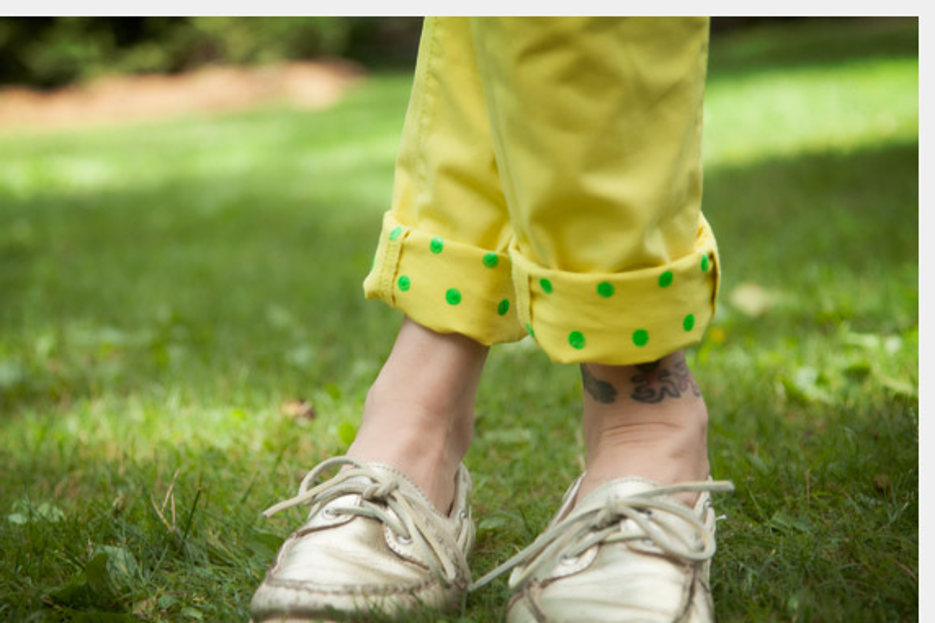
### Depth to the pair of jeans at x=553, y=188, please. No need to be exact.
28 in or so.

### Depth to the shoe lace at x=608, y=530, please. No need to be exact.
31 in or so.

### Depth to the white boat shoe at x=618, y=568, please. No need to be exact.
30 in or so.

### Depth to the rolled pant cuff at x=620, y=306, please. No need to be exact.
29 in or so.

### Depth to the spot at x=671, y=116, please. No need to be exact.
28 in or so.

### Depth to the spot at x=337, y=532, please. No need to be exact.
32 in or so.

